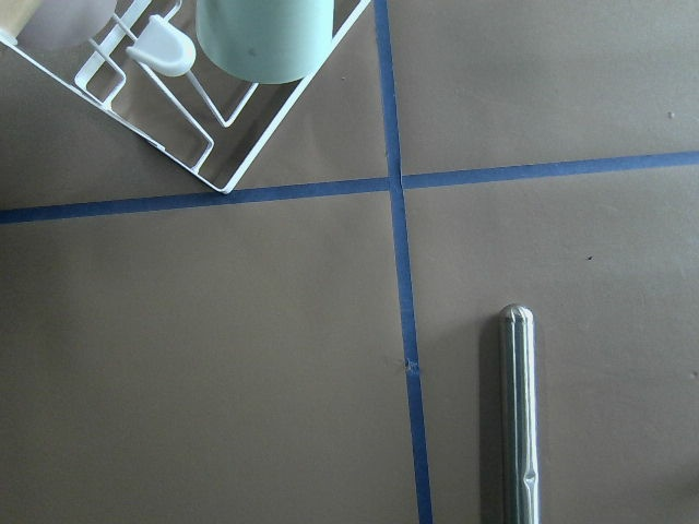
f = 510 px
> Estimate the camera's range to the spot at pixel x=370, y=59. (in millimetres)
366
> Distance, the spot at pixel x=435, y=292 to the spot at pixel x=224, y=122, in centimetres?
18.9
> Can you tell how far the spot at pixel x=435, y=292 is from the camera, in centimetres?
36.6
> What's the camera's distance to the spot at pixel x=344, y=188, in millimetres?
365
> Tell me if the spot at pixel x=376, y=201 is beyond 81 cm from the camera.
No.
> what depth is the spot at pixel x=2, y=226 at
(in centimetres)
36.0
